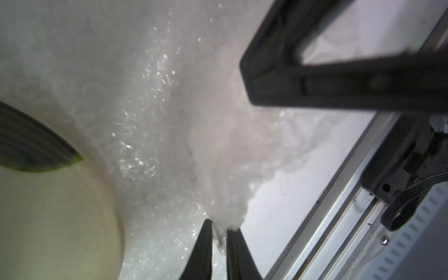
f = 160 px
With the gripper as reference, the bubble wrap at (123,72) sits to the left.
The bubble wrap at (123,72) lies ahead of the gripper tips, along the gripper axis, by 0.035 meters.
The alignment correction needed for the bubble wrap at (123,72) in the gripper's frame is 0.057 meters to the left and 0.079 meters up.
